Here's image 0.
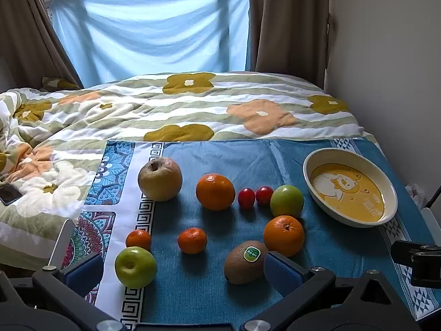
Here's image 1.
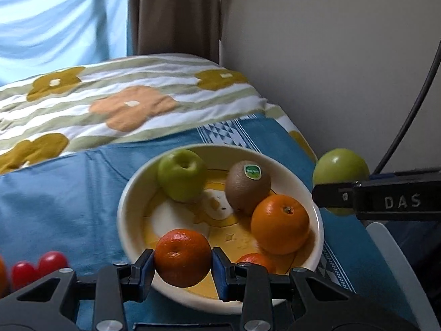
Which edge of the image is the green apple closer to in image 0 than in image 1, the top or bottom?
Bottom
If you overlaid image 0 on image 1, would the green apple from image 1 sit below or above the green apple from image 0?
Above
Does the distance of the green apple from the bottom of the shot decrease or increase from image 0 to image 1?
Increase
